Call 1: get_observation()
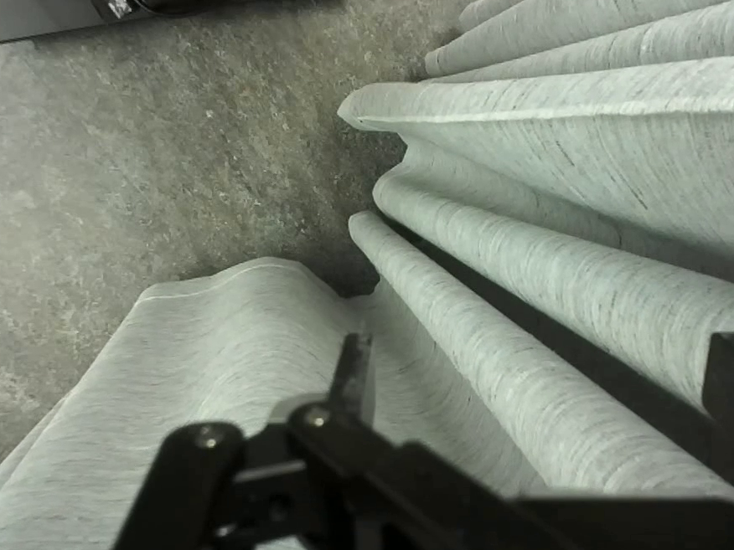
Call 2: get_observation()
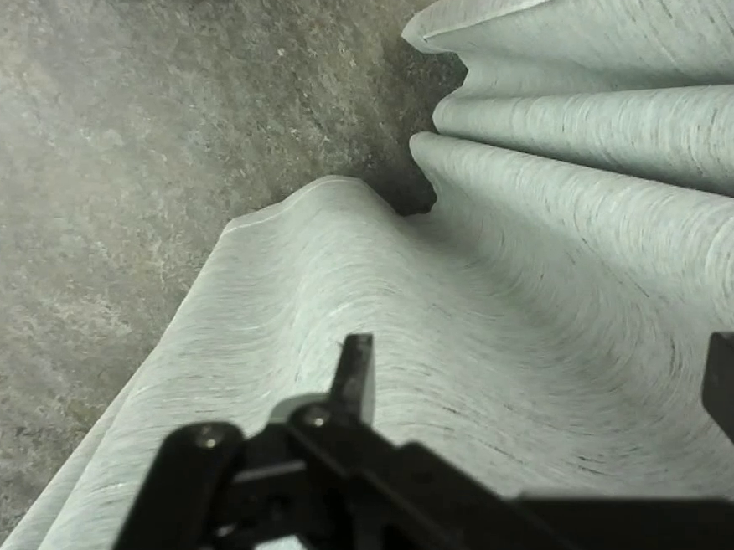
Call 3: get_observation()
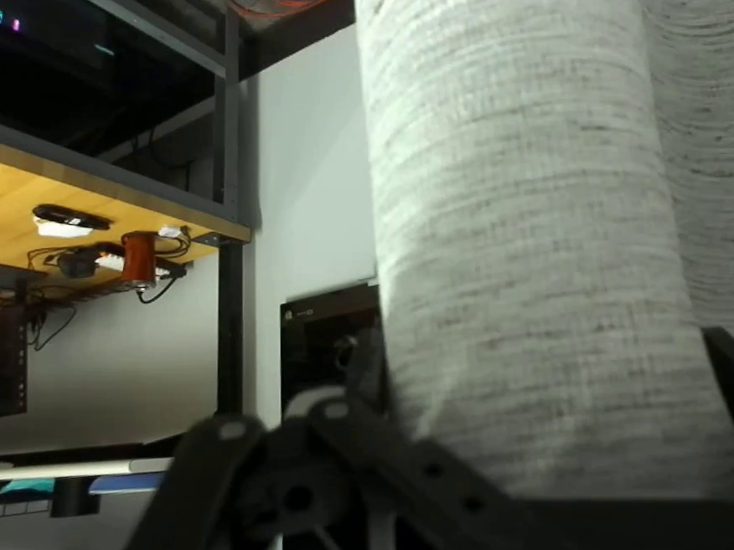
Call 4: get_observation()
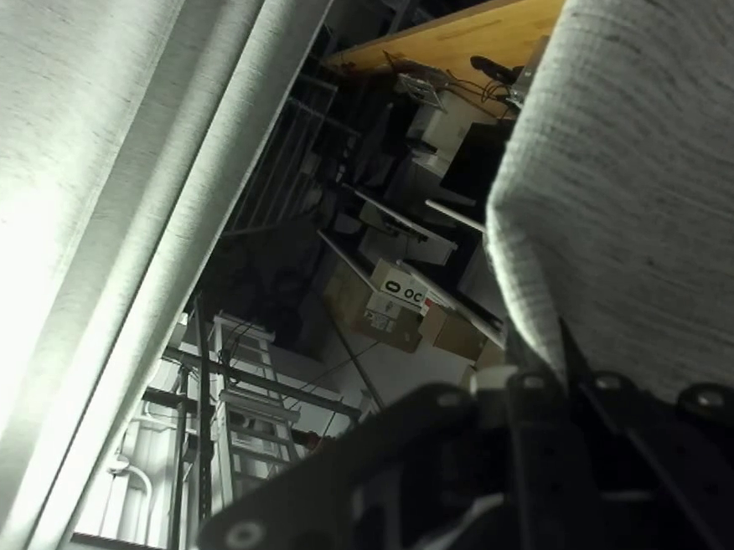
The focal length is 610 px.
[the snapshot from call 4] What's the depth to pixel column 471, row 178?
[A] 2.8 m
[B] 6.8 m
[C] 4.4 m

A

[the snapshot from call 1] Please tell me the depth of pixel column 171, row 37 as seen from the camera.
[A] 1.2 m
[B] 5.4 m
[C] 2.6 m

A

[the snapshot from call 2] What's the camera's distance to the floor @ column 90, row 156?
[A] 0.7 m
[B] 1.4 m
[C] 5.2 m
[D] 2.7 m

B

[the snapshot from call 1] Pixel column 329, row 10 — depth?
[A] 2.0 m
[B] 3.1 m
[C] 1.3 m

C

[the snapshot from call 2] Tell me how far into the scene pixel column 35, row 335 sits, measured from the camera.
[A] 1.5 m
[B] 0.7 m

A

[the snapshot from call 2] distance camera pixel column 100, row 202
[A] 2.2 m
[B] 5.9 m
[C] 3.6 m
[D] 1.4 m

D

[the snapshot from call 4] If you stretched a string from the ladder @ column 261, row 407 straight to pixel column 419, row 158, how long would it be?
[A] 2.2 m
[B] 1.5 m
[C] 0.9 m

B

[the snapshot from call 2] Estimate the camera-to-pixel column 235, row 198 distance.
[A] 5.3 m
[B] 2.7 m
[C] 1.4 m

C

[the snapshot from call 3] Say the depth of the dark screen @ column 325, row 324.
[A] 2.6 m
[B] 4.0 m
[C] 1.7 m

C

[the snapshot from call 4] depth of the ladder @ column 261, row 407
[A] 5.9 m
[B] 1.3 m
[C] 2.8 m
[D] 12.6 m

C

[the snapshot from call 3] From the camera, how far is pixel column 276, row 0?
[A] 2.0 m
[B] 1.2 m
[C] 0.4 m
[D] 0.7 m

A

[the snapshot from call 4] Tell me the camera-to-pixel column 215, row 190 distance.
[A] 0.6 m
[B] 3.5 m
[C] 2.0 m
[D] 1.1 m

D

